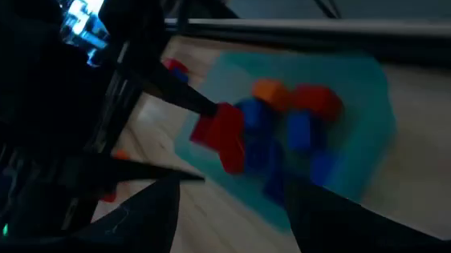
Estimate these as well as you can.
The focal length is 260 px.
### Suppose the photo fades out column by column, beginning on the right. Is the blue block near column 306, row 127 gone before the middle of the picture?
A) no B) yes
B

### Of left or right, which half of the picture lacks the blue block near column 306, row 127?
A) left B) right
A

